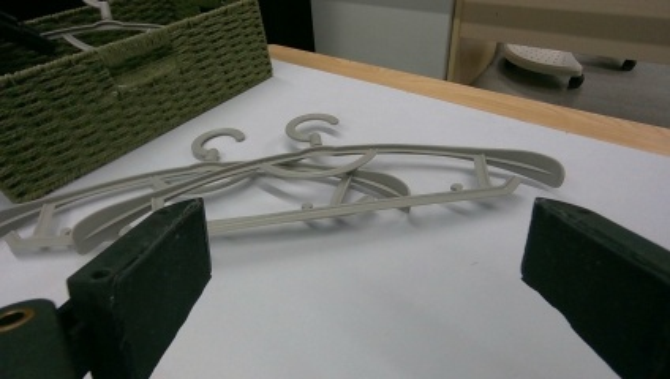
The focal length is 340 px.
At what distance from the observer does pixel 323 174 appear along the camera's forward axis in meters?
0.326

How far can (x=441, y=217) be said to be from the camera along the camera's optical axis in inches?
11.94

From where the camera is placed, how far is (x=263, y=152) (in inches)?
15.94

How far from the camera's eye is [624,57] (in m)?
1.125

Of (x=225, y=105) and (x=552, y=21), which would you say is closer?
(x=225, y=105)

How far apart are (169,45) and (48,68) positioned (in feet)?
0.425

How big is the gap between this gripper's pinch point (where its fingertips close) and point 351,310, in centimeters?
15.5

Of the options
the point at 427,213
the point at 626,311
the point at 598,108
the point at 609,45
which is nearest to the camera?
the point at 626,311

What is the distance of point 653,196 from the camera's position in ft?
0.972

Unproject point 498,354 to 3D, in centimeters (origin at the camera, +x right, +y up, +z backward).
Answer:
(10.3, -10.4, -21.3)

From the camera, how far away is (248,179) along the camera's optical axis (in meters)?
0.369

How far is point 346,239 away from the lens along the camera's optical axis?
295 mm

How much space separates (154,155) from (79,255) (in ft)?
0.507

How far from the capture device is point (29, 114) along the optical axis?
0.349 metres

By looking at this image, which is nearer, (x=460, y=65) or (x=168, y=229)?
(x=168, y=229)

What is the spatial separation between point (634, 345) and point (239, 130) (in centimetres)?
42.9

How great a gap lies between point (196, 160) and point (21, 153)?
0.559 ft

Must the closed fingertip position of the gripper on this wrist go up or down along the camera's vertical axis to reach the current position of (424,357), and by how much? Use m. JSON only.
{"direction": "down", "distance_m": 0.100}

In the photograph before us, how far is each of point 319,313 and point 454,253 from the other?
0.380 feet

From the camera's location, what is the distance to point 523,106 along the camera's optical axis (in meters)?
0.455

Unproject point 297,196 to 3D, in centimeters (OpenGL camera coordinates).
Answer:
(-3.6, -0.7, -34.1)

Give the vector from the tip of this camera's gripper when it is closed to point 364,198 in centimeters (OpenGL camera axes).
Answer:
(1.8, -0.2, -19.8)

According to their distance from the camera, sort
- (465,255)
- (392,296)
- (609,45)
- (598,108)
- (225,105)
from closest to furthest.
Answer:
1. (392,296)
2. (465,255)
3. (225,105)
4. (609,45)
5. (598,108)

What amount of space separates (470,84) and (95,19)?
1629 millimetres

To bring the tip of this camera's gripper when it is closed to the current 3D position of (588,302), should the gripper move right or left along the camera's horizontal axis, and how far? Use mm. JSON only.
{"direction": "right", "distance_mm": 45}

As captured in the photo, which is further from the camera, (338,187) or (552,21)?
(552,21)

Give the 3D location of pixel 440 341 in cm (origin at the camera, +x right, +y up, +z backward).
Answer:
(6.9, -10.0, -22.3)
